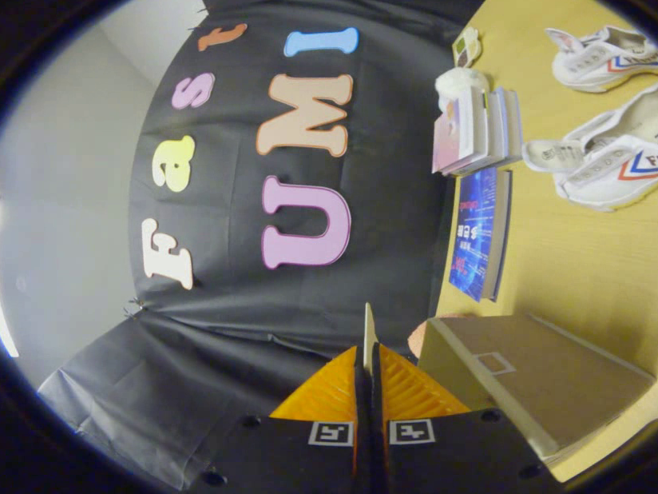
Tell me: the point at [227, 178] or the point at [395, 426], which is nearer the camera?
The point at [395, 426] is nearer the lens.
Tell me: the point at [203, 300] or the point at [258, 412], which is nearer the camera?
The point at [258, 412] is nearer the lens.
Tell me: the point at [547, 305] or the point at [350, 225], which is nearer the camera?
The point at [547, 305] is nearer the lens.
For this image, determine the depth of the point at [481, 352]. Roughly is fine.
Approximately 199 millimetres.
